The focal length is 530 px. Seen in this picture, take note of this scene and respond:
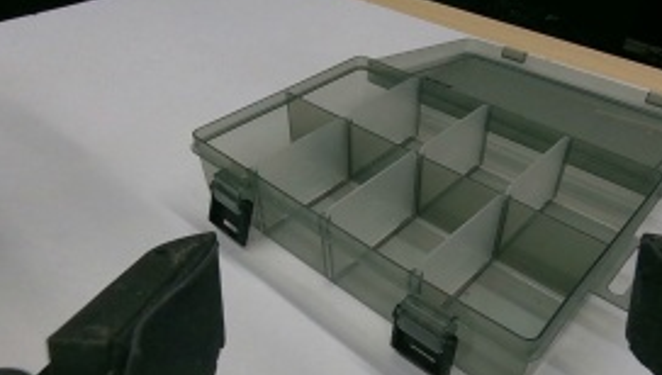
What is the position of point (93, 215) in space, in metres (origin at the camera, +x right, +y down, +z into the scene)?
(-0.125, 0.016, 0.293)

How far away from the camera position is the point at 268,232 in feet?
0.876

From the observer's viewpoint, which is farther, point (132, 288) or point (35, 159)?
point (35, 159)

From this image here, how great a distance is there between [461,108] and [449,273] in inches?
4.98

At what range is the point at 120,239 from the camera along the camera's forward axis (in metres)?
0.276

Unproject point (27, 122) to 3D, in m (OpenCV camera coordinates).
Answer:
(-0.200, -0.042, 0.375)

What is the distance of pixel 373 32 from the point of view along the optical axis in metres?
0.481

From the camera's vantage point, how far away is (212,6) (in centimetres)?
54.4

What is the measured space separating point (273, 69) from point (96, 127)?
0.136 metres

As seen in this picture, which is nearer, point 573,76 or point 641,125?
point 641,125

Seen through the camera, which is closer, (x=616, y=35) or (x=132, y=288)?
(x=132, y=288)

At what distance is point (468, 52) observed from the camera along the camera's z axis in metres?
0.422

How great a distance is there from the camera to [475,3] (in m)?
1.813

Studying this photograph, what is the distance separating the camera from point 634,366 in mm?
199

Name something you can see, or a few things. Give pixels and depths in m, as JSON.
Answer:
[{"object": "box", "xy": [436, 193], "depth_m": 0.260}]

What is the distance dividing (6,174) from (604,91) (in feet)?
1.297

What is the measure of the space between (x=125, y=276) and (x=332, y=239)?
0.482ft

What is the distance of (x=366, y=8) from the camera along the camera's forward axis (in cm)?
52.8
